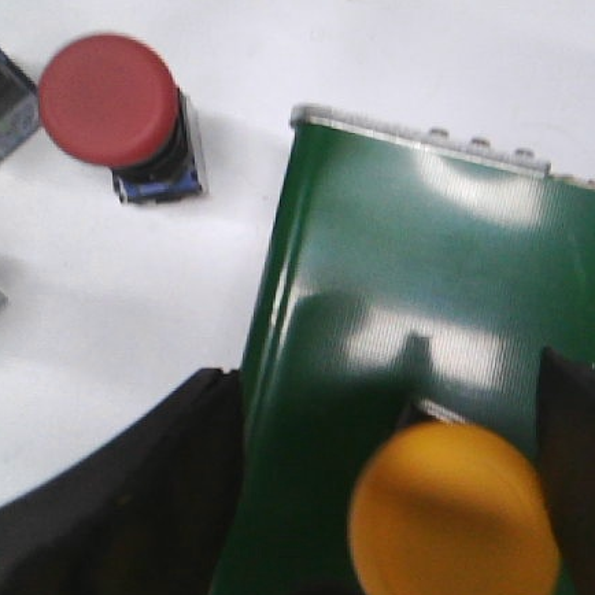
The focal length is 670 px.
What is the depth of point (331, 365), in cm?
20.1
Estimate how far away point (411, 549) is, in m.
0.12
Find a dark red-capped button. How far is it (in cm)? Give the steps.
Position in the image: (106, 91)
Opposite edges: (40, 100), (177, 100)
Size in pixels = 177 - 40 = 137 px
Physical size ≈ 3.8 cm
Depth = focal length * physical size / size in pixels = 670 * 3.8 / 137 = 18.6 cm
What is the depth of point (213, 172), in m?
0.27
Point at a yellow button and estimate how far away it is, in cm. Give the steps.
Position in the image: (450, 533)
Opposite edges: (350, 517), (547, 517)
Size in pixels = 547 - 350 = 197 px
Physical size ≈ 3.5 cm
Depth = focal length * physical size / size in pixels = 670 * 3.5 / 197 = 11.9 cm
